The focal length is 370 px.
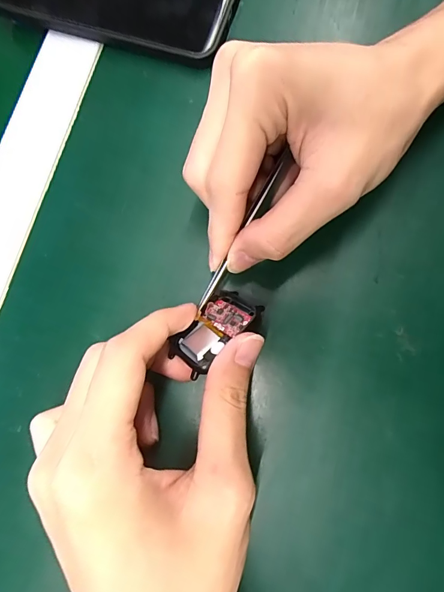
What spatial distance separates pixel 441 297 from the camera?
197 mm

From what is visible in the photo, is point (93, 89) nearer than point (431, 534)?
No

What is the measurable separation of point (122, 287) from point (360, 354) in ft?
0.456

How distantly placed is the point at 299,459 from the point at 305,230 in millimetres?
117

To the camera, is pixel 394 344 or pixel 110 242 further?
pixel 110 242

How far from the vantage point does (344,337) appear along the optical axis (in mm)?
204

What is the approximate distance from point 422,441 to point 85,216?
0.736 feet

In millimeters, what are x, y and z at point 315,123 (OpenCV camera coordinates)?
(40, -73, 153)

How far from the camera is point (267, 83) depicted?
140mm

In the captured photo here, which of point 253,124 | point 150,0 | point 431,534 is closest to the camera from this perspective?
point 253,124

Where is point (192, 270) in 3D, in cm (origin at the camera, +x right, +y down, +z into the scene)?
(-1.7, -1.5, 21.8)

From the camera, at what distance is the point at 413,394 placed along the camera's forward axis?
0.193 m

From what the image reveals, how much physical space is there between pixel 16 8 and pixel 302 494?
0.337m

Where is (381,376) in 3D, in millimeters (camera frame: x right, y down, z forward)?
(85, 43, 197)

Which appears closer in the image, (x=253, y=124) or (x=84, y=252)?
(x=253, y=124)

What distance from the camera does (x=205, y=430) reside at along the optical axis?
0.161 meters

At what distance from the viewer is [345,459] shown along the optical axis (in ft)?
0.630

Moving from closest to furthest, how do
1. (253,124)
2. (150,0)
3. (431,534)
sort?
1. (253,124)
2. (431,534)
3. (150,0)

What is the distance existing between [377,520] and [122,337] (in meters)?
0.153

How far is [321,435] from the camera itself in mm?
196

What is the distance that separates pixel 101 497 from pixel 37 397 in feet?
0.331

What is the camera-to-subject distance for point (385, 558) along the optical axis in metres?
0.186

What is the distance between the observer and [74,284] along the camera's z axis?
22.1 cm
